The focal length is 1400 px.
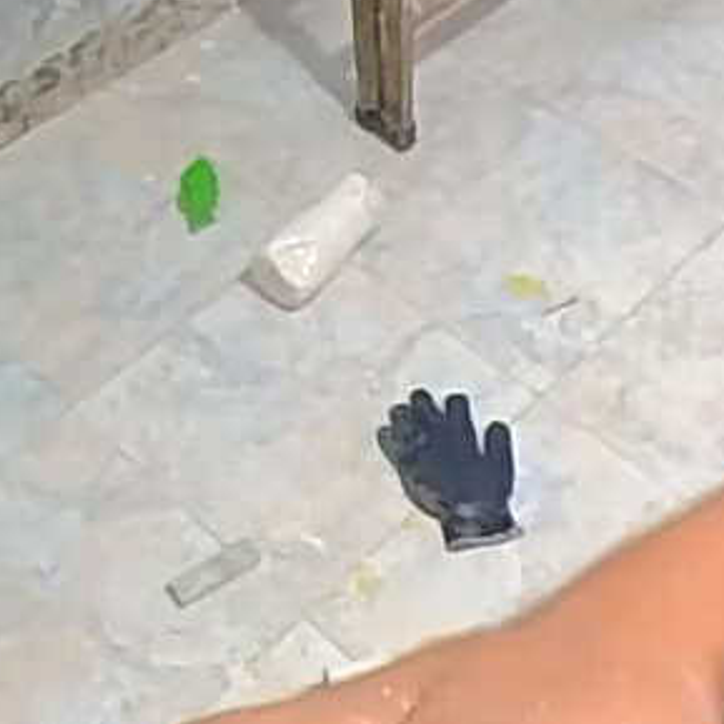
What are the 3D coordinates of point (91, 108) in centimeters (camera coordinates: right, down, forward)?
(-39.6, -37.1, 203.1)

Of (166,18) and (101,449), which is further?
(166,18)

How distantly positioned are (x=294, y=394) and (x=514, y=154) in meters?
0.535

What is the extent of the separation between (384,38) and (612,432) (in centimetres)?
60.5

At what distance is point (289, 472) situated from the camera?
5.399ft

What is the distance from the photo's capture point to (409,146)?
1975mm

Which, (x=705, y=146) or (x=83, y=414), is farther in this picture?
(x=705, y=146)

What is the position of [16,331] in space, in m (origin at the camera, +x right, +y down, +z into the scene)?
(-0.441, -0.038, 1.776)

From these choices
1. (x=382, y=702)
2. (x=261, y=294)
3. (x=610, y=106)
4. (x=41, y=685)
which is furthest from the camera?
(x=610, y=106)

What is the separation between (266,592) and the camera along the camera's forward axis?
1564 mm

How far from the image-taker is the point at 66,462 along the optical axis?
1.662m

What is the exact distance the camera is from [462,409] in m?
1.703

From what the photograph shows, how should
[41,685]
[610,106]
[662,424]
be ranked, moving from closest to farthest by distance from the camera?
[41,685]
[662,424]
[610,106]

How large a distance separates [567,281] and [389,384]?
0.291 meters

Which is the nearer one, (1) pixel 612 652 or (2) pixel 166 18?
(1) pixel 612 652

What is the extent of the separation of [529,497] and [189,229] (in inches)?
23.81

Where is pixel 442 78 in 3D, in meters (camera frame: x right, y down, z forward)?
(0.119, -0.422, 2.082)

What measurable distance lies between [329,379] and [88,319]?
327 mm

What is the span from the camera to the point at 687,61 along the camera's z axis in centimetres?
209.3

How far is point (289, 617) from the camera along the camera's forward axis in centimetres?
154.6

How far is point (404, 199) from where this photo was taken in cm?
188.6

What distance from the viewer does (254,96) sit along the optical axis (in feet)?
6.709

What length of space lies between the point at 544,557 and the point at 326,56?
0.915 meters
